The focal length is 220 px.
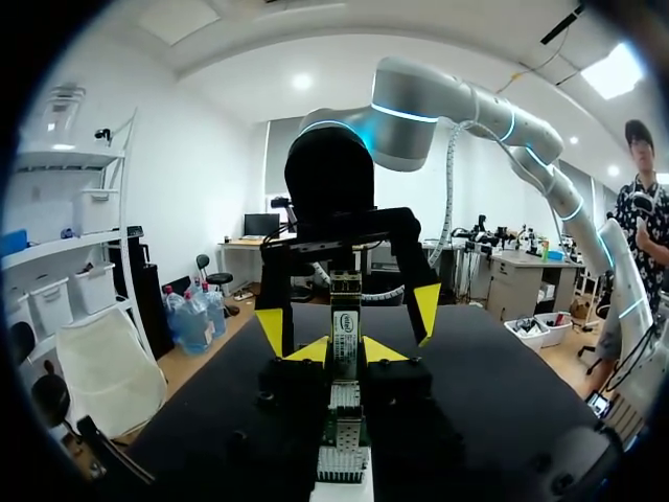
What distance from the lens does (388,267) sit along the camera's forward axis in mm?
2743

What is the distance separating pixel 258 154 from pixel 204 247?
172.5 centimetres

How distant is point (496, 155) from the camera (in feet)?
8.119

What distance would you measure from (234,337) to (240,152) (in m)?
3.213

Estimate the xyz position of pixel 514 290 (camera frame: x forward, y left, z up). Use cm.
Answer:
(143.9, -144.1, -29.1)

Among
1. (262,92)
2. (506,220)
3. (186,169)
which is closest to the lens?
(186,169)

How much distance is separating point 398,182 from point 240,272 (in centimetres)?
264.1

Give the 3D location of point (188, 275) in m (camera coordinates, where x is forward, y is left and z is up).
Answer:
(1.988, 1.728, -0.219)

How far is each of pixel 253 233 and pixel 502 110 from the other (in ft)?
10.992

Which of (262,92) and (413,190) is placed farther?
(413,190)

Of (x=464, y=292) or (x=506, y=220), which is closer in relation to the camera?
(x=464, y=292)

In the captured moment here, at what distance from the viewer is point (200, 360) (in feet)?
4.214

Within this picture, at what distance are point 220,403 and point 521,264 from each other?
2.038 metres

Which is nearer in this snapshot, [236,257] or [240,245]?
[240,245]

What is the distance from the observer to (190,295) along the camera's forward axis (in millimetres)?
1430

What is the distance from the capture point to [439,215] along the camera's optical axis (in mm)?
2832

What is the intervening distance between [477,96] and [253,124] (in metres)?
3.724

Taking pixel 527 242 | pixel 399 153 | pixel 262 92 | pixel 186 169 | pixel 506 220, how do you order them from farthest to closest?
pixel 506 220
pixel 527 242
pixel 262 92
pixel 186 169
pixel 399 153

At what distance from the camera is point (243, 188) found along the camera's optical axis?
2995 mm

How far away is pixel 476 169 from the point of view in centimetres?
261.7

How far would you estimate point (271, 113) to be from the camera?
2598mm

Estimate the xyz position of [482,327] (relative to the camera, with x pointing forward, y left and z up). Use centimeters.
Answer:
(47.3, -36.1, -18.9)

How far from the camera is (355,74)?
5.733ft
